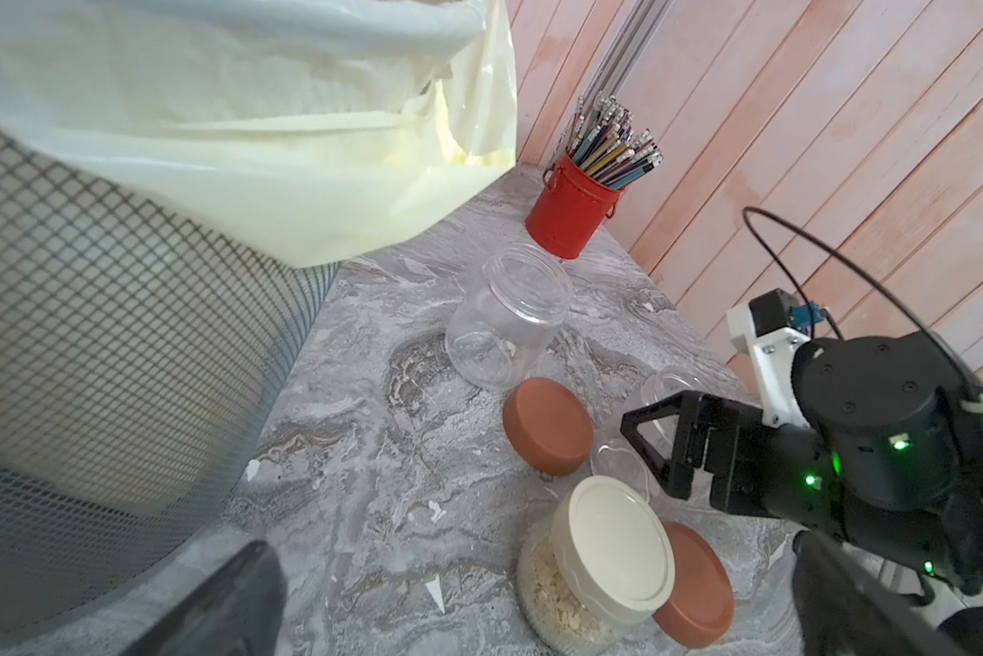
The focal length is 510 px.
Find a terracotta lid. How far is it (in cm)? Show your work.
Location: (546, 418)
Opposite edges: (513, 391), (584, 462)
Size in the image = √((584 − 513)² + (462 − 391)²) = 100 px
Physical size ≈ 8.0 cm
Distance from the camera = focal length × physical size / size in the image = 510 × 8.0 / 100 = 40.8 cm
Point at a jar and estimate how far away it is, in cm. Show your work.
Location: (510, 313)
Opposite edges: (469, 292), (548, 344)
Size in the image = √((548 − 469)² + (344 − 292)²) = 95 px
Physical size ≈ 7.5 cm
Distance from the camera = focal length × physical size / size in the image = 510 × 7.5 / 95 = 40.3 cm
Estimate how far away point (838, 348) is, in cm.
27.8
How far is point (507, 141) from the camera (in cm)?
19.4
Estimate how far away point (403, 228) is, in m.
0.146
